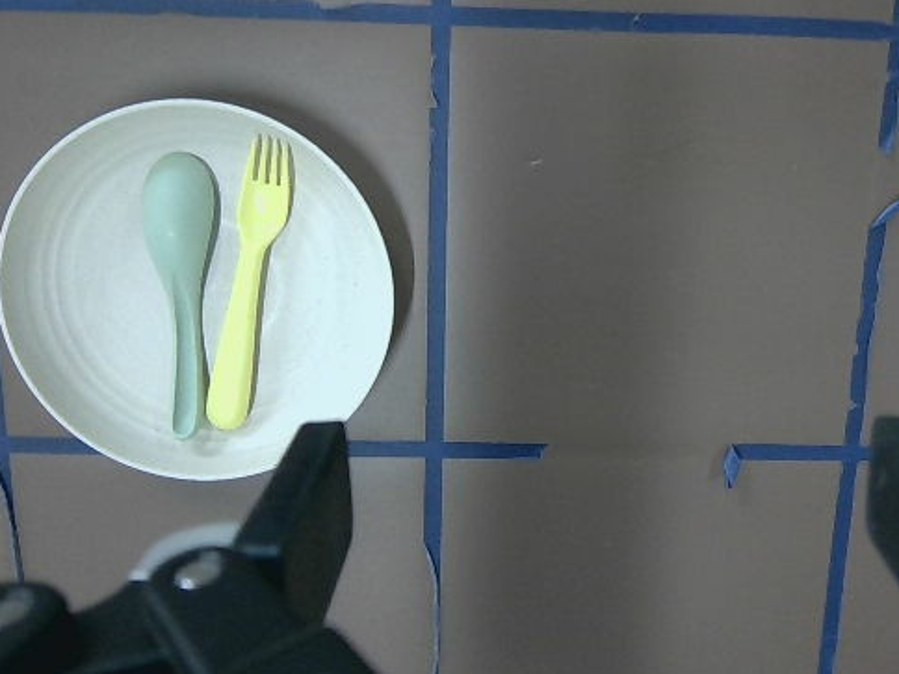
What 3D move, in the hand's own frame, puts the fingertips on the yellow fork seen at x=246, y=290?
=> left: 17.3 cm, down: 5.1 cm, forward: 28.3 cm
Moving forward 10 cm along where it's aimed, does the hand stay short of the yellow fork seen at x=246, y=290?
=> yes
